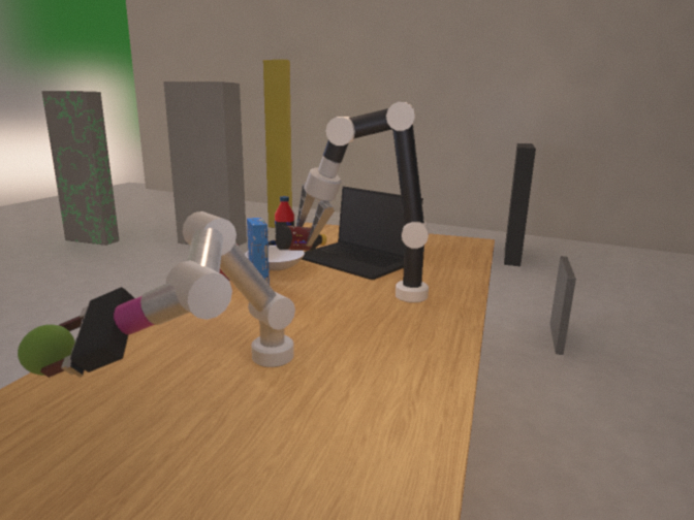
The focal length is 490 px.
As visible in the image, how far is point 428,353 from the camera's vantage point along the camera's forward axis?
97.7 cm

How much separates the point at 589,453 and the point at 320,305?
108.8 centimetres

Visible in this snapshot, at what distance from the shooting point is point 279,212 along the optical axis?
5.161ft

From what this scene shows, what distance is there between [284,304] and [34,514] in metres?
0.461

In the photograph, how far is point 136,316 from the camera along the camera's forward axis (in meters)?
0.629

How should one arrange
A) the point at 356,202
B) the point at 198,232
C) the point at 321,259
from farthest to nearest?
1. the point at 356,202
2. the point at 321,259
3. the point at 198,232

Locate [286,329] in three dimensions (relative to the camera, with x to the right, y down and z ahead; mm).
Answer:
(-133, 153, 1069)

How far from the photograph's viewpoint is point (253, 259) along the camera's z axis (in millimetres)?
1292

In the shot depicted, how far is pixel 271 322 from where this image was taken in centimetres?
88.1

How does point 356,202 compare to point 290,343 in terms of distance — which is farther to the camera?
point 356,202

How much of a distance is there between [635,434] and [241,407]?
153.8cm

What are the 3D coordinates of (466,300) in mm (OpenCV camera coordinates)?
(304, 104, 1251)

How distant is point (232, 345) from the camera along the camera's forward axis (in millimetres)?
996

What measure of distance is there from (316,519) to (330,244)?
3.877 ft

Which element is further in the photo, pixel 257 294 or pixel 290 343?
pixel 290 343

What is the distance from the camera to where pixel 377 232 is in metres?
1.613

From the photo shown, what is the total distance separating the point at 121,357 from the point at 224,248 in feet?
0.760

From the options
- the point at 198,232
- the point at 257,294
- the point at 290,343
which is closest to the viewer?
the point at 198,232

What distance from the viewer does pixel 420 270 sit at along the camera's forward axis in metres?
1.227

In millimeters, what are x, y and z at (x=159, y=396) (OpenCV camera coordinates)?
(-313, 228, 815)

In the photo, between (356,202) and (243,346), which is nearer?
(243,346)

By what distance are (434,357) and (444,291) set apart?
377 millimetres

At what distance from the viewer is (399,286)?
1.242 m
